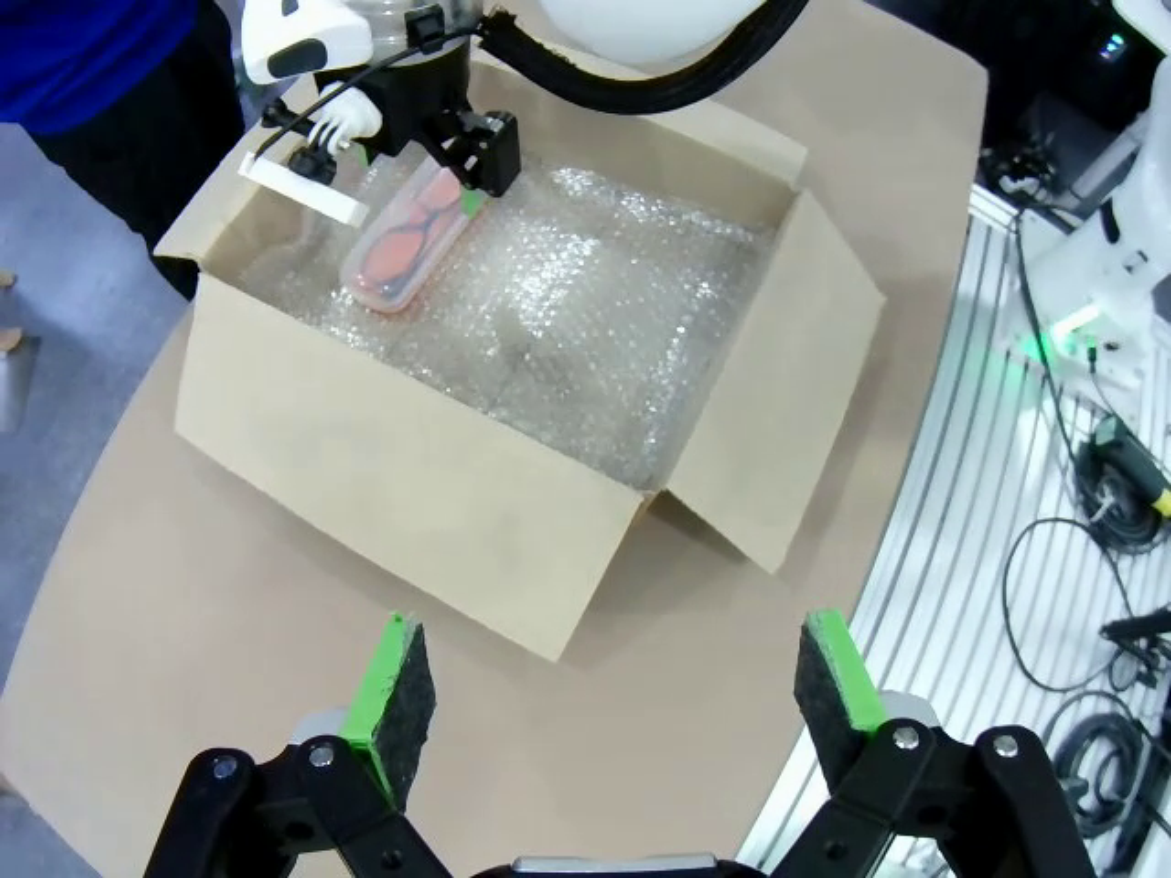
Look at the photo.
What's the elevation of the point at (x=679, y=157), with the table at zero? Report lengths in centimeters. 7.2
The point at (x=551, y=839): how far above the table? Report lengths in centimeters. 0.0
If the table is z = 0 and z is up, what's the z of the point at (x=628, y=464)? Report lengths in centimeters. 1.5
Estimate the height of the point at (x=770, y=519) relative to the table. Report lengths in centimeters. 5.8
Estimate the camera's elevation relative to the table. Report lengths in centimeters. 46.1
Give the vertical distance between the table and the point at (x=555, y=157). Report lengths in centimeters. 2.2
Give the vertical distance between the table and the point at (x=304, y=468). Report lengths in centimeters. 4.9
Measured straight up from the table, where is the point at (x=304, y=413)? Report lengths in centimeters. 7.1
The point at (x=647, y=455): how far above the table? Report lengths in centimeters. 2.0
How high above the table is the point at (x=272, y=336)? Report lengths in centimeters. 9.2
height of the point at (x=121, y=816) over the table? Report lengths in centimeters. 0.0
